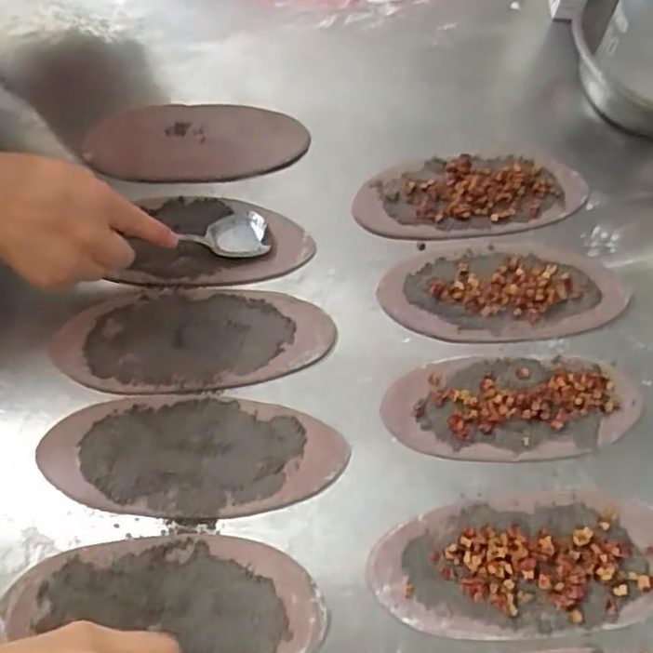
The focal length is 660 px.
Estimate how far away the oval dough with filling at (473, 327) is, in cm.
51.8
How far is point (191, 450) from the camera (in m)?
0.443
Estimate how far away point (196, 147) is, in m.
0.564
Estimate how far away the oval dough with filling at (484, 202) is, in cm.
56.4
